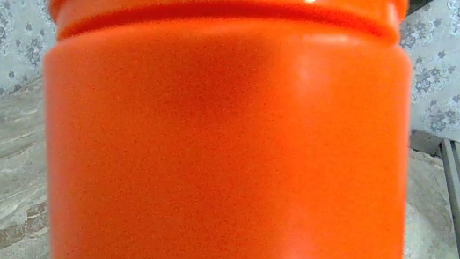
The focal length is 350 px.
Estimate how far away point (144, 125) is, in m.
0.046
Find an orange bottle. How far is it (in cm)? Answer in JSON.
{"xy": [228, 74], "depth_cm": 4.4}
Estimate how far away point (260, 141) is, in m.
0.045
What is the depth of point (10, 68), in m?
0.586
